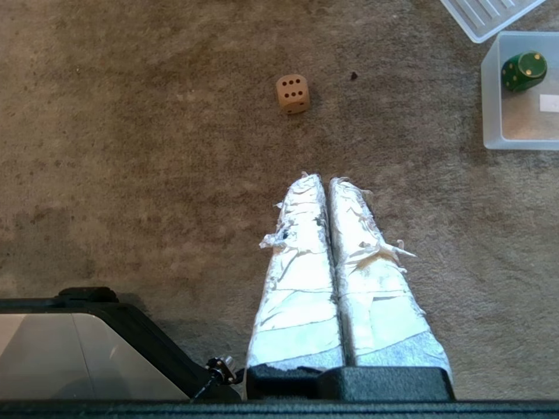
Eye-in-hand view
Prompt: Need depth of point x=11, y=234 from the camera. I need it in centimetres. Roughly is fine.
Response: 68 centimetres

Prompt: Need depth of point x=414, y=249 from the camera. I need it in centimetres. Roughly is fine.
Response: 63 centimetres

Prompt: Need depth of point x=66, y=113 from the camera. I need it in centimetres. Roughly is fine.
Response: 70 centimetres

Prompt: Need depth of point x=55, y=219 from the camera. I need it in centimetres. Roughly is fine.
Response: 68 centimetres

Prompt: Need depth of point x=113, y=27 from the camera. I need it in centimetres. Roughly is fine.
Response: 71 centimetres

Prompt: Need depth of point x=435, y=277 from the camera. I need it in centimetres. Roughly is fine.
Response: 62 centimetres

